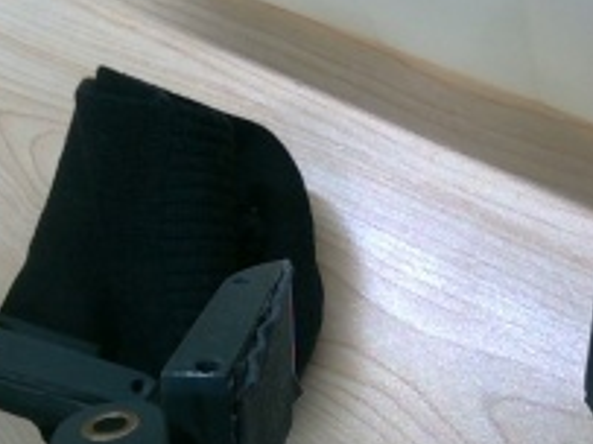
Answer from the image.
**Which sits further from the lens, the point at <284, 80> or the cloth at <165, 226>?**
The point at <284, 80>.

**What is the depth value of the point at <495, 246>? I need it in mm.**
163 mm.

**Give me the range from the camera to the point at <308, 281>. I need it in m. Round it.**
0.17 m.

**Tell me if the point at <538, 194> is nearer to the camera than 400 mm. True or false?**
True.

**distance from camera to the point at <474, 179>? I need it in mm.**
174 mm.

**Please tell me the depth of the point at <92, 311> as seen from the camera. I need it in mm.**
173 mm.

